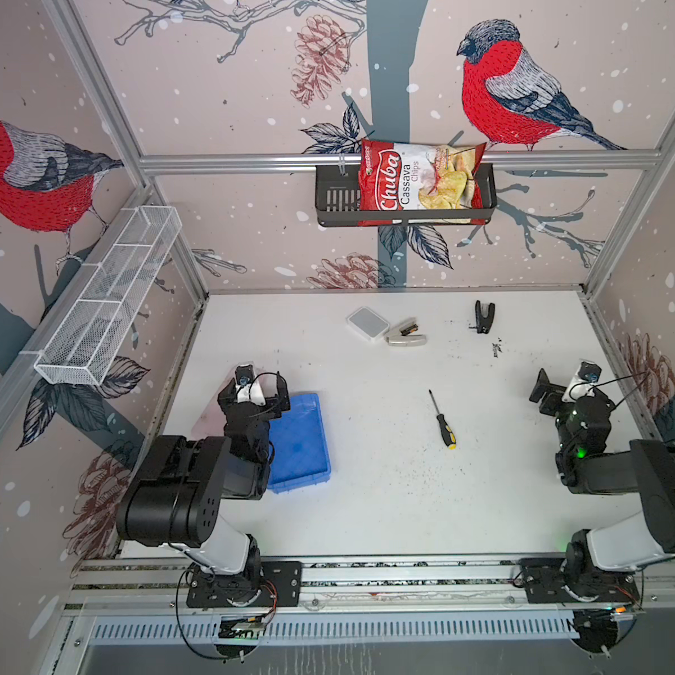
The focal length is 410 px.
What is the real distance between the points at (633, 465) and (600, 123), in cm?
75.5
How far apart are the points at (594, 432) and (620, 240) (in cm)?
66.3
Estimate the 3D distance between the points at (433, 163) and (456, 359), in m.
0.488
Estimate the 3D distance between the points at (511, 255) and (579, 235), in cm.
18.4
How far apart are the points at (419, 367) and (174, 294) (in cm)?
70.6
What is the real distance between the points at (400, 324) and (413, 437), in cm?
33.0
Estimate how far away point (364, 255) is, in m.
1.190
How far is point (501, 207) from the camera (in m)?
1.077
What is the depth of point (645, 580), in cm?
75.3
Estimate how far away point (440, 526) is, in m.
0.828
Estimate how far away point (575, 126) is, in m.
0.914
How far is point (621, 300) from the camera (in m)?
1.135
